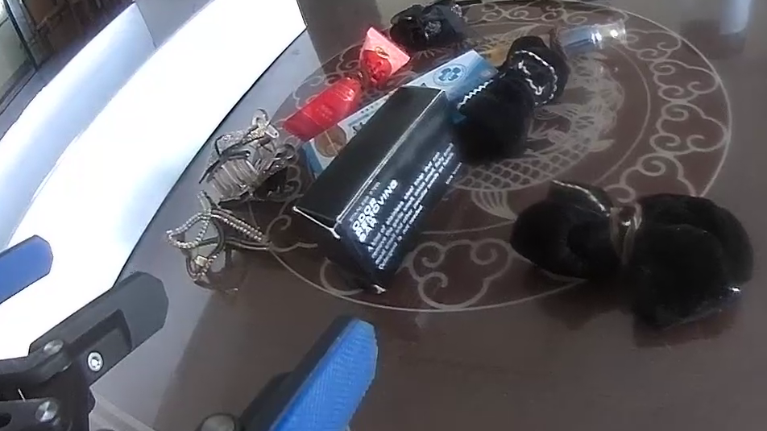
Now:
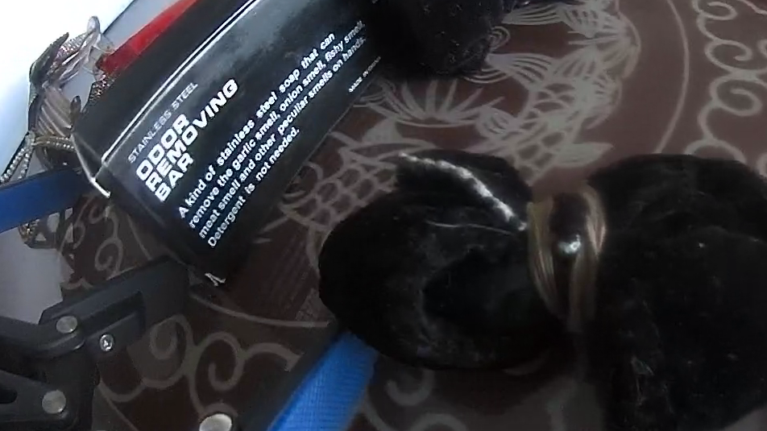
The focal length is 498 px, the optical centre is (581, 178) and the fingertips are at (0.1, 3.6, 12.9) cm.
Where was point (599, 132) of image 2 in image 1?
[608, 135]
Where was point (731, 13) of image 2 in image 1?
[672, 70]
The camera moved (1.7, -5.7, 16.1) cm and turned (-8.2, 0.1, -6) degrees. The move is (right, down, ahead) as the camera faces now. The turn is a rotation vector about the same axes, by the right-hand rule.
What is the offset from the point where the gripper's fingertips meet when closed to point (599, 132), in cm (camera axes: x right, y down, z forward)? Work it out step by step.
Match in image 1: (608, 135)
Lens distortion: small
With the camera's turn undone = (608, 135) rotated by (8.2, -0.1, 6) degrees = (616, 65)
Parallax in y = 65 - 132 = -67 px
Pixels from centre = 65 - 178 = -113 px
Depth = (focal length * move down - pixels from centre * move ahead) / parallax = (498 * (-5.7) - (-113) * 16.1) / (-67) = (-2838.6 - (-1819.3)) / (-67) = -1019.3 / (-67) = 15.2 cm
Right of the camera = (x - centre x) * depth / focal length = (599 - 581) * 15.2 / 498 = 0.5 cm
Down from the camera = (y - centre y) * depth / focal length = (132 - 178) * 15.2 / 498 = -1.4 cm
From the fingertips = (right, down, depth) - fingertips = (0.5, -1.4, 15.2) - (0.1, 3.6, 12.9) = (0.4, -5.0, 2.3) cm
Would the fingertips close on that exact spot? no
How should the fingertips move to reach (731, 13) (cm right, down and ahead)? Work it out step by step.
Match in image 1: (672, 70)
Lens distortion: too large to triangulate
Estimated depth ~ 19.0 cm
Right of the camera ~ 6.2 cm
Down from the camera ~ -6.8 cm
From the fingertips = (right, down, depth) - fingertips = (6.2, -6.8, 19.0) - (0.1, 3.6, 12.9) = (6.1, -10.4, 6.1) cm
Would the fingertips close on that exact spot? no
